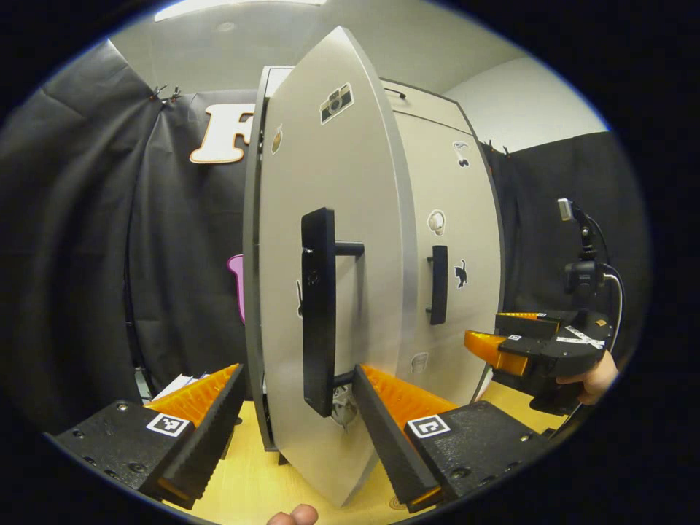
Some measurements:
Of the point at (130, 375) and the point at (222, 380), which sits deeper in the scene?
(a) the point at (222, 380) (b) the point at (130, 375)
(b) the point at (130, 375)
Of the point at (128, 297) and the point at (200, 118), which sits deeper in the scene?
(a) the point at (200, 118) (b) the point at (128, 297)
(a) the point at (200, 118)
Of the point at (183, 226) and the point at (104, 300), which sits deeper in the scene?
(a) the point at (104, 300) (b) the point at (183, 226)
(b) the point at (183, 226)
